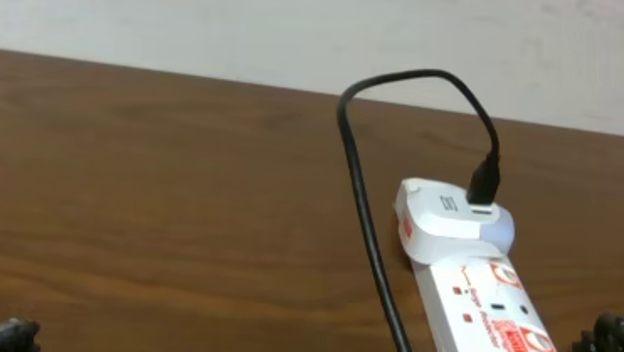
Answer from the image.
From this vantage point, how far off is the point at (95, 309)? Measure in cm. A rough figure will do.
30 centimetres.
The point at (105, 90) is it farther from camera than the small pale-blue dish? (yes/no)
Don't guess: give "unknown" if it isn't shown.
unknown
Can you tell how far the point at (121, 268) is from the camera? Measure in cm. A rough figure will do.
33 centimetres.
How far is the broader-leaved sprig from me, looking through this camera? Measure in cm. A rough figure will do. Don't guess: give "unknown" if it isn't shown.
unknown
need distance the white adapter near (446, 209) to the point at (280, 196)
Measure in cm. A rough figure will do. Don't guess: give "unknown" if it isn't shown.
13 centimetres.
